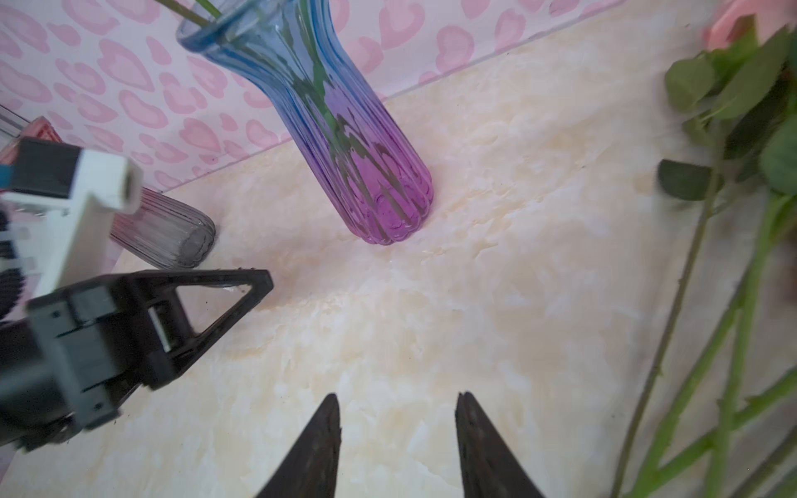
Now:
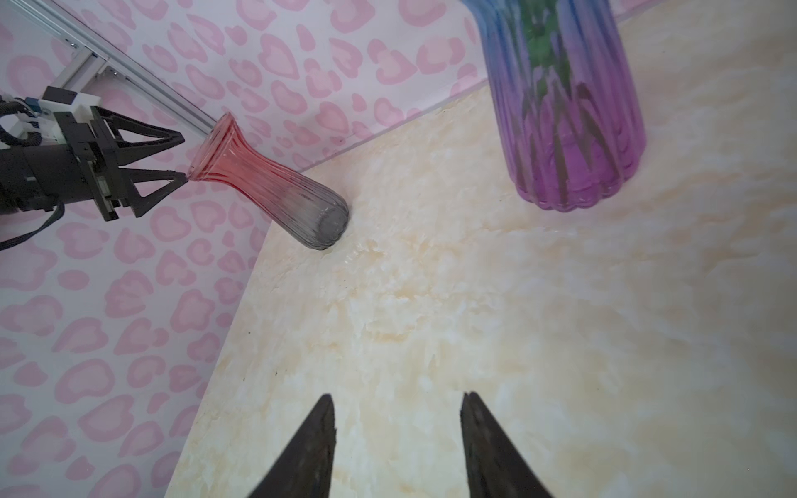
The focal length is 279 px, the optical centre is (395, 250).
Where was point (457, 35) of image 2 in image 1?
hidden
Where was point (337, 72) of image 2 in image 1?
[200, 89]
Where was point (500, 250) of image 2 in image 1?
[349, 256]
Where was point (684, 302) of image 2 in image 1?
[461, 281]
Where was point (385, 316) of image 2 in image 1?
[246, 331]
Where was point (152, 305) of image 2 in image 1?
out of view
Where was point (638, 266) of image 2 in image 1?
[438, 259]
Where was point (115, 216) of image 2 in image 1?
out of view
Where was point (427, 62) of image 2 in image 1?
hidden
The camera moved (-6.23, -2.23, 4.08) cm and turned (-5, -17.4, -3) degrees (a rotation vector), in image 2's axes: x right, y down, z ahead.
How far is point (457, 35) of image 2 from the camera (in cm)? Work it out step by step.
In image 1: hidden, so can't triangulate
Depth by eye ≈ 39.3 cm
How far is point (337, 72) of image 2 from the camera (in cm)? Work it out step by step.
In image 1: (200, 89)
Lens distortion: small, but non-square pixels can throw off triangulation
Depth by eye ≈ 48.4 cm
